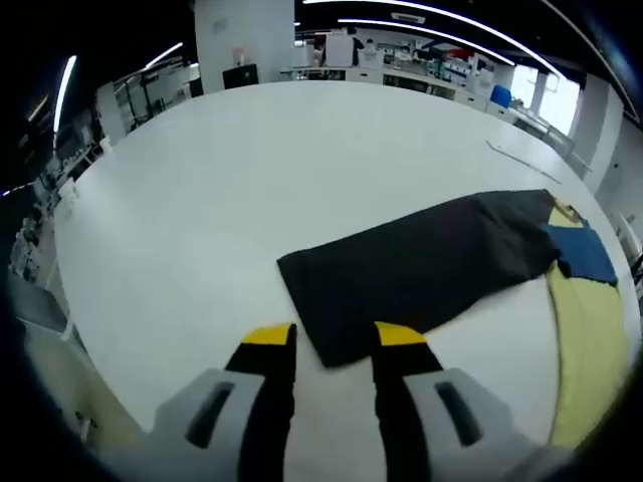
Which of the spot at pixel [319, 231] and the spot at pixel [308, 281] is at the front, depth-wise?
the spot at pixel [308, 281]
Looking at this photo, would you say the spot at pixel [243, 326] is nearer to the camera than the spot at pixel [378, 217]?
yes
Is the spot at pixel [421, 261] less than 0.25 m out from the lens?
yes
